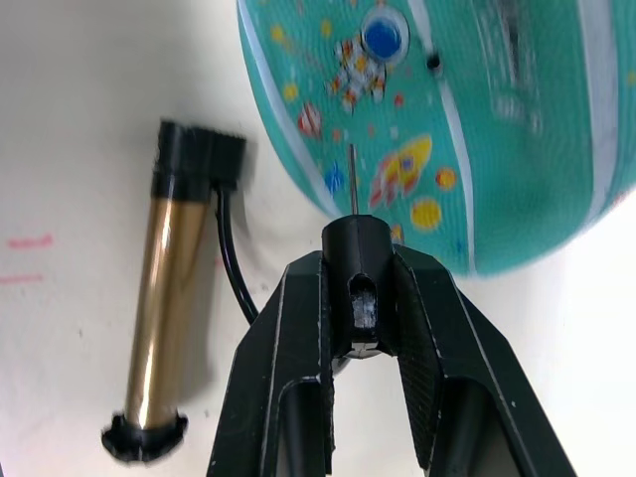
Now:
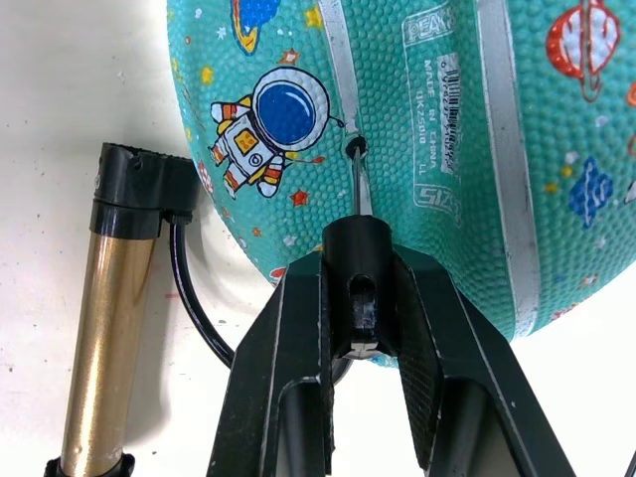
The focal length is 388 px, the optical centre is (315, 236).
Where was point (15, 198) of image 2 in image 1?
[84, 176]
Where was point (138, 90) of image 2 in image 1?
[187, 77]
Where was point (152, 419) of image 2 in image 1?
[202, 382]
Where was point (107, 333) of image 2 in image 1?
[166, 291]
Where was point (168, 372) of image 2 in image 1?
[216, 335]
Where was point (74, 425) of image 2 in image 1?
[137, 378]
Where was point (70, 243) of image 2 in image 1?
[130, 216]
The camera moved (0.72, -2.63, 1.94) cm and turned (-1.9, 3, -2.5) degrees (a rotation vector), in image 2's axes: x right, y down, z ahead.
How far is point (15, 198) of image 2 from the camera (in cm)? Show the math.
Match in image 1: (84, 176)
Lens distortion: small
Corrected for the turn = (84, 176) rotated by (1.9, -3, 2.5) degrees = (57, 150)
Disparity in y = 150 - 198 = -48 px
Pixels from centre = 150 - 236 = -86 px
Depth = (focal length * move down - pixels from centre * move ahead) / disparity = (388 * (-2.63) - (-86) * 1.94) / (-48) = (-1020.44 - (-166.84)) / (-48) = -853.6 / (-48) = 17.8 cm
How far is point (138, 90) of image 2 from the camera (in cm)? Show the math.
Match in image 1: (187, 77)
Lens distortion: small
Corrected for the turn = (187, 77) rotated by (1.9, -3, 2.5) degrees = (170, 53)
Disparity in y = 53 - 90 = -37 px
Pixels from centre = 53 - 236 = -183 px
Depth = (focal length * move down - pixels from centre * move ahead) / disparity = (388 * (-2.63) - (-183) * 1.94) / (-37) = (-1020.44 - (-355.02)) / (-37) = -665.42 / (-37) = 18.0 cm
